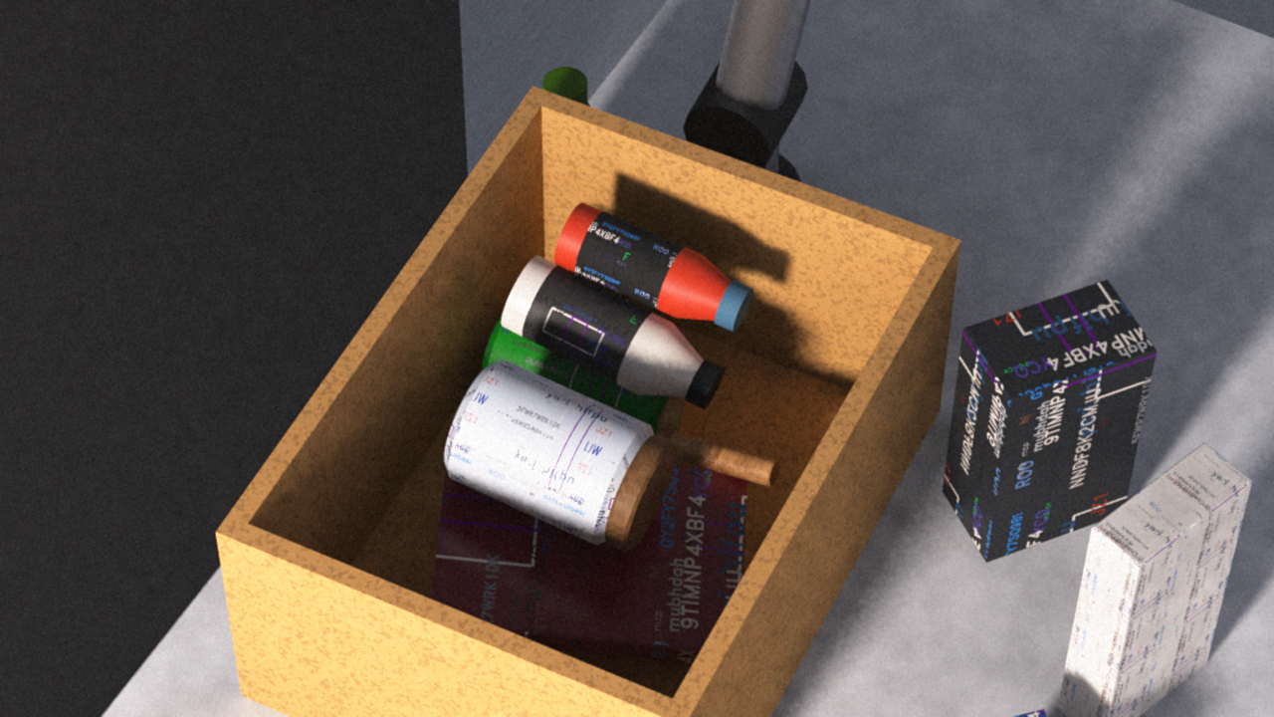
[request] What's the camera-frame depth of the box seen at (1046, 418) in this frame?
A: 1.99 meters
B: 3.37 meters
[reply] A
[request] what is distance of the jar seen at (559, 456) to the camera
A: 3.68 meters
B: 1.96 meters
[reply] B
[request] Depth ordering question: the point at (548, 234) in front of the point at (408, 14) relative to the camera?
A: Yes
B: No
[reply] A
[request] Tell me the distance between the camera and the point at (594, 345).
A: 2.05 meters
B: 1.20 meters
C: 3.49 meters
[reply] A
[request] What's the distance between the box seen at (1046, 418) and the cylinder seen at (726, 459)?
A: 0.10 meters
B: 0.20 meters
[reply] B
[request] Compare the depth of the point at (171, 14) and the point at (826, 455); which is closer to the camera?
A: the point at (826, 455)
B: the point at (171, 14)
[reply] A
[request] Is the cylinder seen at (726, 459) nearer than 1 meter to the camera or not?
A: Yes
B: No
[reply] B
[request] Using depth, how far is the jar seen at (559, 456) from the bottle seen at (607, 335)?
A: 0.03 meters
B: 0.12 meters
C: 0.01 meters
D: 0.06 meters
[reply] B
